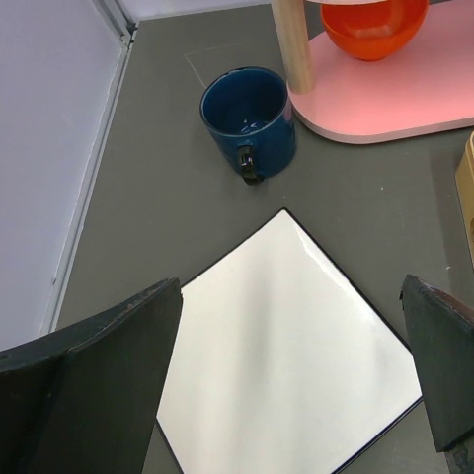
[request] Should a hand pushing the dark blue mug toward the gripper rest on its left side, camera's view?
[reply] yes
[request] If the wrist camera were remounted upside down, on which side of the gripper would the dark blue mug show up in its photos, right or left?
[reply] right
[request] Does a band rising from the image's bottom edge touch the dark blue mug before it touches the white card at 264,327?
[reply] no
